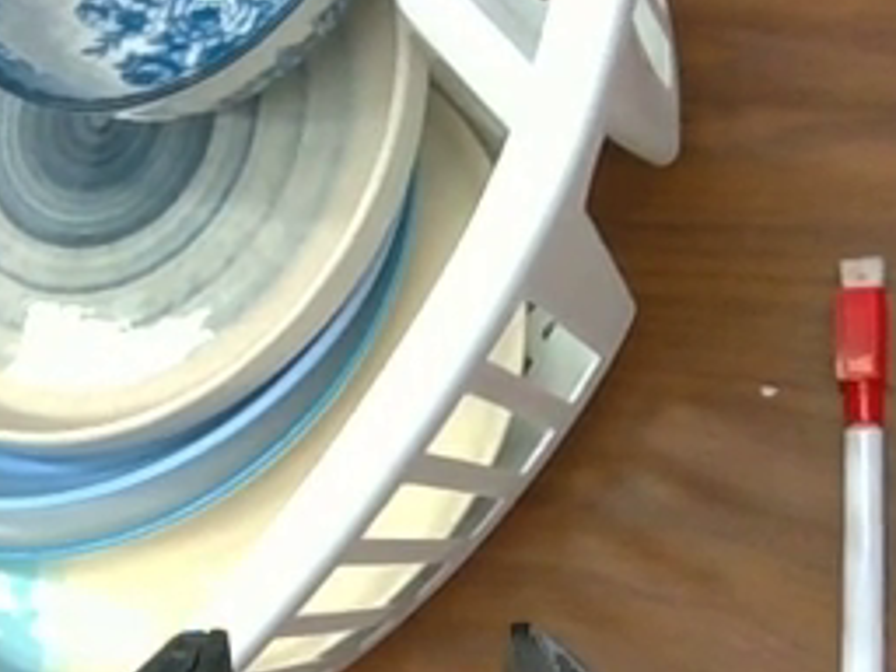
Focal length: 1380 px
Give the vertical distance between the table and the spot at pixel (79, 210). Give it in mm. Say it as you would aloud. seventy millimetres
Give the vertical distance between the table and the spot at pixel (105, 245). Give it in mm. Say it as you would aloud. seventy millimetres
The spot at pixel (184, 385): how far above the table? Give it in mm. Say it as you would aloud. seventy-two millimetres
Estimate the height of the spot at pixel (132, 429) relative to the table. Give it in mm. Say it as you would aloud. eighty-five millimetres
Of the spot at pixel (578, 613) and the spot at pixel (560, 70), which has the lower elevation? the spot at pixel (578, 613)
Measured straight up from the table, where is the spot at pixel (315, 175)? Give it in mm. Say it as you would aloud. sixty-six millimetres
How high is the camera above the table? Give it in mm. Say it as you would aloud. three hundred sixty-three millimetres
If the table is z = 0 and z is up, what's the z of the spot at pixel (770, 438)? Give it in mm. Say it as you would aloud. zero millimetres
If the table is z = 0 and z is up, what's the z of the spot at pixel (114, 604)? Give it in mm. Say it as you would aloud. fifty-six millimetres
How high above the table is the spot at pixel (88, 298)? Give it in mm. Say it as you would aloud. seventy-one millimetres
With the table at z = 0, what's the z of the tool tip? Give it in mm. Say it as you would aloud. two hundred twenty-seven millimetres
